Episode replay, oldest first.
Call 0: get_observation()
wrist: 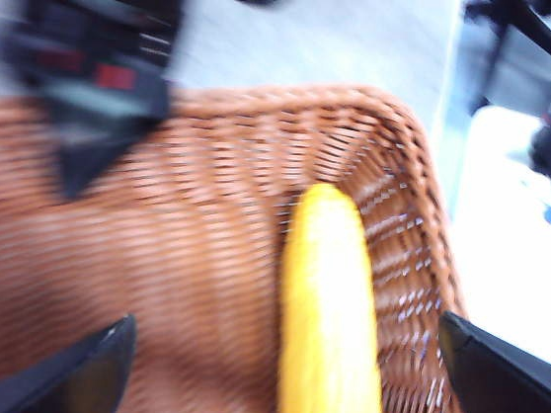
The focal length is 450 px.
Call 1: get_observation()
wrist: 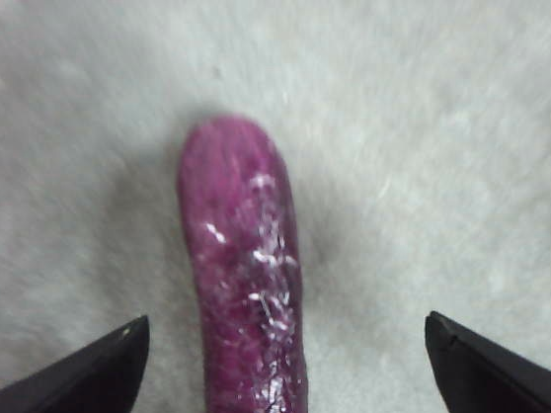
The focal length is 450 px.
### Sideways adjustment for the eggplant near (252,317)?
1.1 cm to the left

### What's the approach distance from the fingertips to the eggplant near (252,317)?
0.7 cm

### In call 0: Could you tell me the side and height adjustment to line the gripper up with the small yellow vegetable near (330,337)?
2.3 cm to the right / 6.5 cm down

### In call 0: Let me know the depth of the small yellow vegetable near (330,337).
24.6 cm

